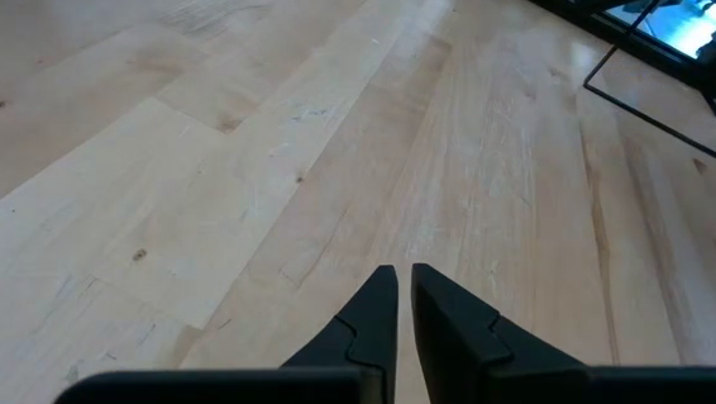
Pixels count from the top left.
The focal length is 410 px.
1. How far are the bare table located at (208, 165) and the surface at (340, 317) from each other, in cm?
15.5 cm
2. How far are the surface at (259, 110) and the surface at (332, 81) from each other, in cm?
6.8 cm
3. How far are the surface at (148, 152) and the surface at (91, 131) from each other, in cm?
2.7 cm
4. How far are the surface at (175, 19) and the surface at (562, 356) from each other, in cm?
30.1 cm
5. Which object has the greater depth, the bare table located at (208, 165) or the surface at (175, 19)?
The surface at (175, 19)
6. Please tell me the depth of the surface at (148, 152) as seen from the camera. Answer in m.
0.199 m
